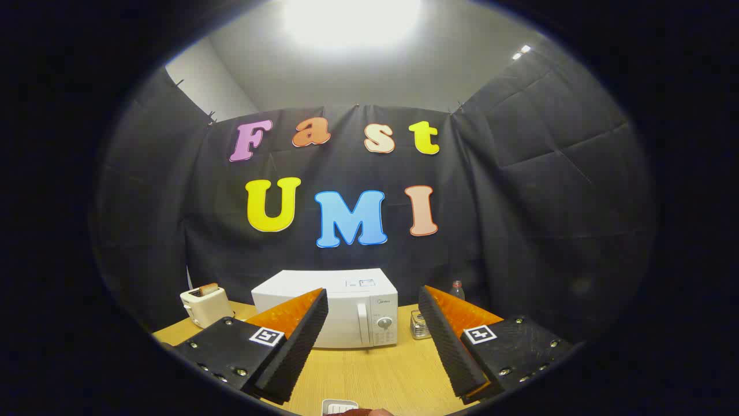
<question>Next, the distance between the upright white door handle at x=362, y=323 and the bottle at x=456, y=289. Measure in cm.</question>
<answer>roughly 30.5 cm</answer>
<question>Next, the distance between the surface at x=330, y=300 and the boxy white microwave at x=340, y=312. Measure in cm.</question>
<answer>roughly 4.5 cm</answer>
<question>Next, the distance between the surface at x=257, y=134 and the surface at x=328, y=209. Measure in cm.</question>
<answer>roughly 72.2 cm</answer>
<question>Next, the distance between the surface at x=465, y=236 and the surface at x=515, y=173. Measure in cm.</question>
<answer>roughly 45.8 cm</answer>
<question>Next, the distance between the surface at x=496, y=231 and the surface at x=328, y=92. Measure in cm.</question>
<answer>roughly 205.9 cm</answer>
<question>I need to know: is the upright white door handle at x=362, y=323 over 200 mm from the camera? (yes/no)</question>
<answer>yes</answer>
